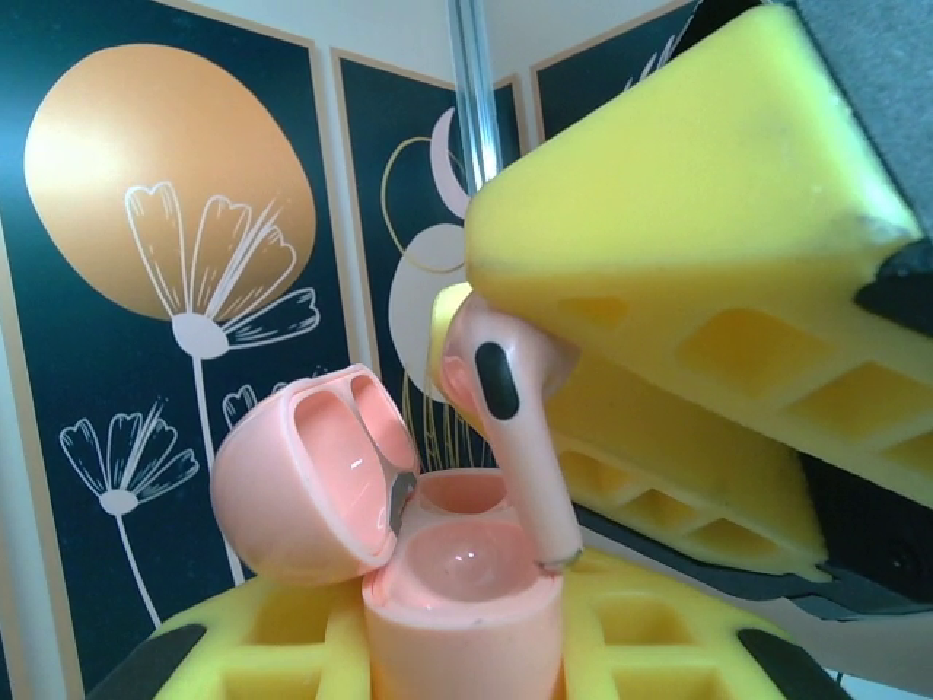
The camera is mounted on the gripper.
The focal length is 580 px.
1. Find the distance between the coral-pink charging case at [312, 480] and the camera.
2.4 inches.
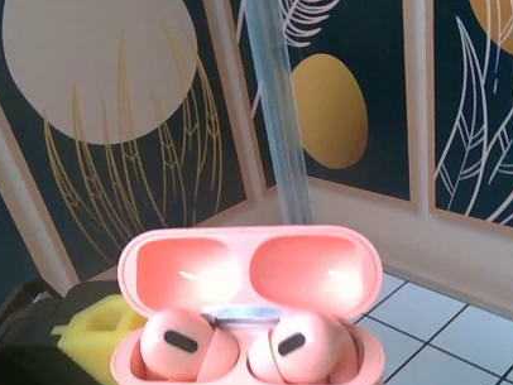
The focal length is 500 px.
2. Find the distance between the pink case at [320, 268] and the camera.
4.4 inches.
